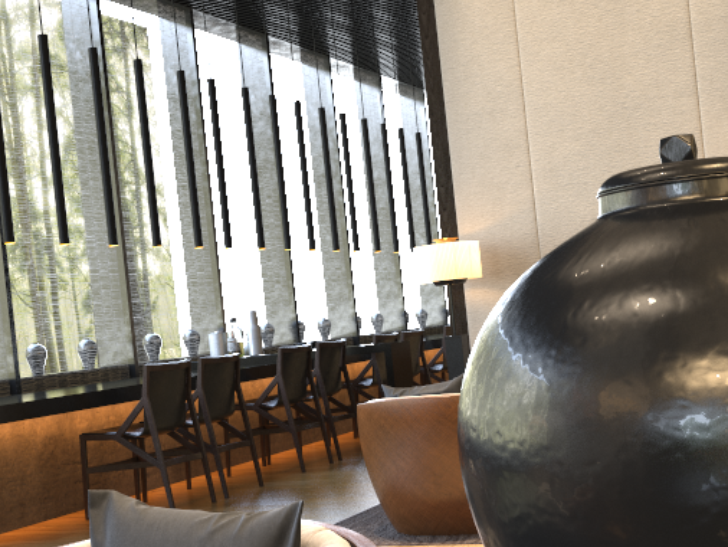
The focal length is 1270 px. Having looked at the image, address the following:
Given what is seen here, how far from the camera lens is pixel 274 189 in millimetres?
13018

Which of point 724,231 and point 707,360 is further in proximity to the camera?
point 724,231

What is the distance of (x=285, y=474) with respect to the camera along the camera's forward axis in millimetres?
8194

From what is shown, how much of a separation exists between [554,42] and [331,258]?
22.7 feet

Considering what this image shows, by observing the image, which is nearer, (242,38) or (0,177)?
(0,177)

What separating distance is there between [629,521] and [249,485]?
23.7 ft

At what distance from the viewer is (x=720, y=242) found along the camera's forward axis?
28.1 inches

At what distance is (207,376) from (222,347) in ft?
7.96

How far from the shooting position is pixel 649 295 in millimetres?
697

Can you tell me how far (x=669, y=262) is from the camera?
2.33 feet

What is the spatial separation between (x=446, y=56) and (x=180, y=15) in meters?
4.65

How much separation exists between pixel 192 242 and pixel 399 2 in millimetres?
3066

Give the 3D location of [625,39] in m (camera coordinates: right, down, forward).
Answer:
(1.44, -1.29, 7.22)

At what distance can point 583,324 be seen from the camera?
2.33 ft

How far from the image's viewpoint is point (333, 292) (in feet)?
47.3

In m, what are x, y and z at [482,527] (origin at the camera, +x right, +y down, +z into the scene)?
(0.07, 0.16, 0.78)

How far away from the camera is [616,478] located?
676mm

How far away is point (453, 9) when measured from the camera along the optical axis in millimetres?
7616

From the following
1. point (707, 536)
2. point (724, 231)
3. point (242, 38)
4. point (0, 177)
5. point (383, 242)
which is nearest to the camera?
point (707, 536)

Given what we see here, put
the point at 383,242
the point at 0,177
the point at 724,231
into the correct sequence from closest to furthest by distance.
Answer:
the point at 724,231, the point at 0,177, the point at 383,242

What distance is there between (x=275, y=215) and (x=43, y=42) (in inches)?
218

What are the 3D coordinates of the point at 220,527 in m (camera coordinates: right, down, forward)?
(-0.23, 0.41, 2.01)

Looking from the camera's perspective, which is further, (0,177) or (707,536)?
(0,177)
